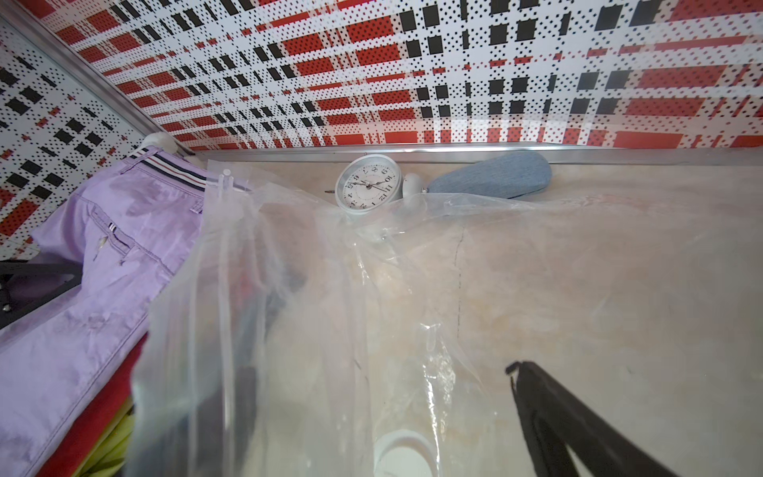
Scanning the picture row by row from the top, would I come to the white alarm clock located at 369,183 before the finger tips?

Yes.

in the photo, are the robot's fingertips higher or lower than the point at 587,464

In the photo, the robot's fingertips appear higher than the point at 587,464.

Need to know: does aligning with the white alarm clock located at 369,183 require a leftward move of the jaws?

Yes.

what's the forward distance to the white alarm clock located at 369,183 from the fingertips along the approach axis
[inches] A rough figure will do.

It's 13 in.

